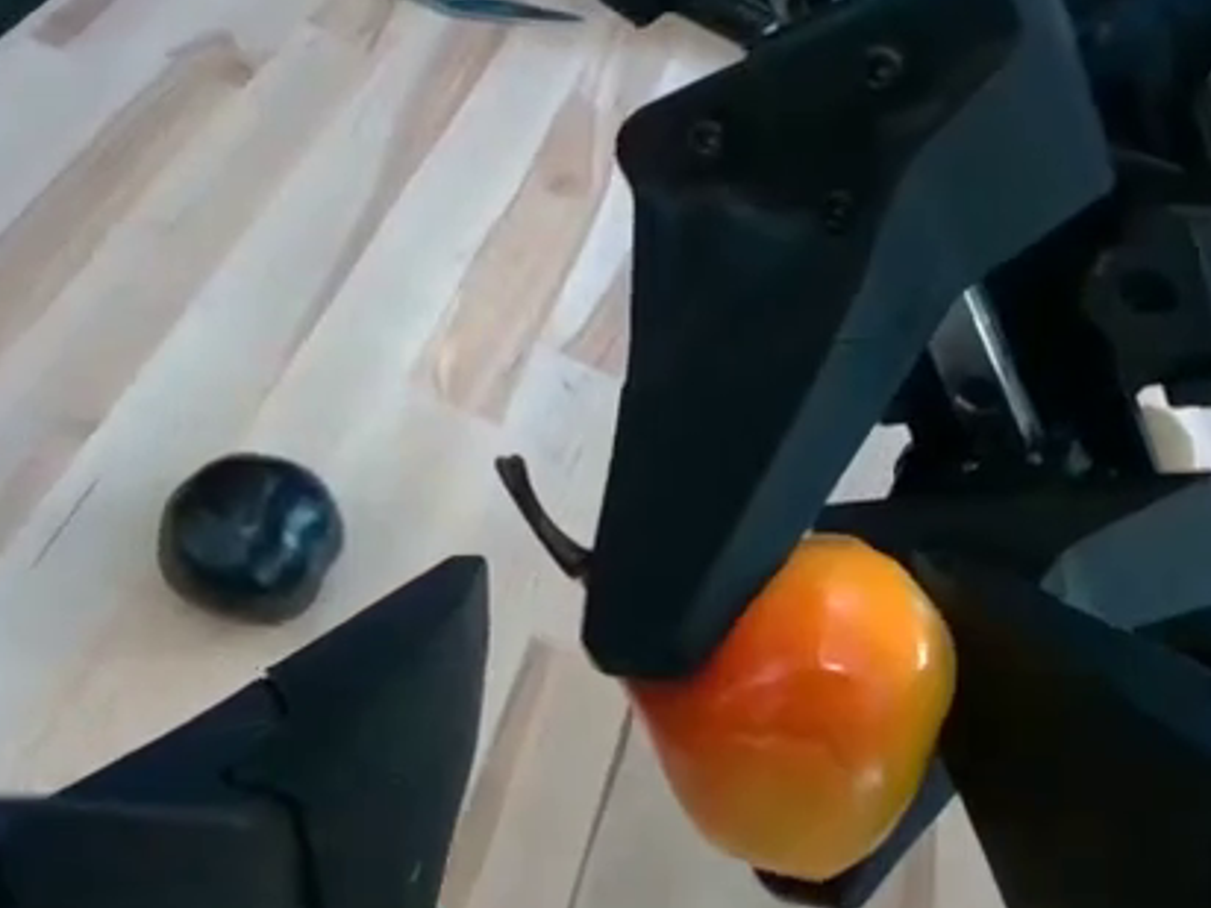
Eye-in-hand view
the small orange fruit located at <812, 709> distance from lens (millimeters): 83
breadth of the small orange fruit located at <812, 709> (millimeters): 30
